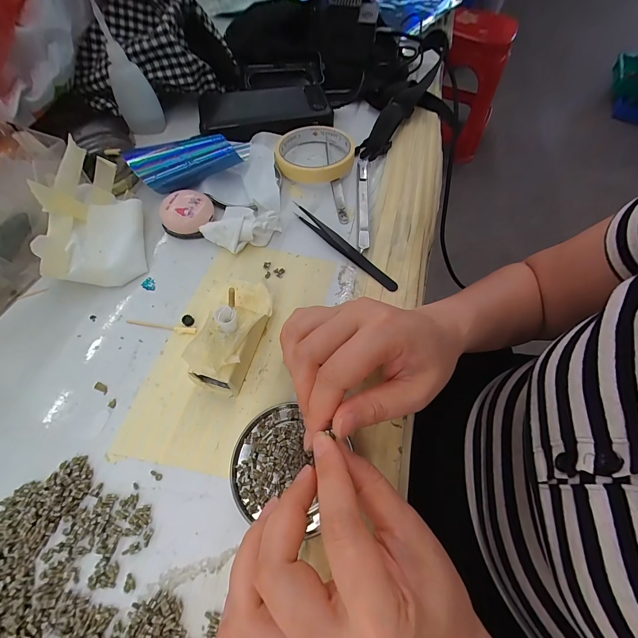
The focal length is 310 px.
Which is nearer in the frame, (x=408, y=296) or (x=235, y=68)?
(x=408, y=296)

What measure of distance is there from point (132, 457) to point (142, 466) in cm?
1.0

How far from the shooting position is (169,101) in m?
0.392

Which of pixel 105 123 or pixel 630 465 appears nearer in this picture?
pixel 630 465

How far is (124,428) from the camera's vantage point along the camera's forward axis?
0.709ft

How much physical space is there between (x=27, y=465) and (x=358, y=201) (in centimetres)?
34.7

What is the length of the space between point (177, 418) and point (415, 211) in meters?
0.290

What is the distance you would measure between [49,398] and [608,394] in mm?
377

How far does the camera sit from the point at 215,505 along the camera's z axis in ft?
0.645

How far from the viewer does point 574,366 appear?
213 mm

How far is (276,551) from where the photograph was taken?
0.125 m

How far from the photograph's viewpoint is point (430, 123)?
396 mm

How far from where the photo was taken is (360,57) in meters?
0.427

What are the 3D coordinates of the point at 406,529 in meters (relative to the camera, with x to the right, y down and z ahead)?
(0.042, 0.102, 0.148)

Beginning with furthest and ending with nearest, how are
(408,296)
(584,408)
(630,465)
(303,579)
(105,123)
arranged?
(105,123), (408,296), (584,408), (630,465), (303,579)

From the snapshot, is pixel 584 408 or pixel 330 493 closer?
pixel 330 493

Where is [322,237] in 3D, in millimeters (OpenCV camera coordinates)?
(3, -80, 302)

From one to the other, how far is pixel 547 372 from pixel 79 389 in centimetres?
35.1

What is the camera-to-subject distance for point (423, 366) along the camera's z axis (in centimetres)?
17.9

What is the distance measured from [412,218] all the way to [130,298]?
275 mm

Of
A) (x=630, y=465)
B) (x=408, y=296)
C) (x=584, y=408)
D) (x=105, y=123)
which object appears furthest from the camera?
(x=105, y=123)

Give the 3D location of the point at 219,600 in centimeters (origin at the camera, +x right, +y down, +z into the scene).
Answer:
(-5.7, 16.0, 17.5)

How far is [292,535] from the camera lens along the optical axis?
0.429ft
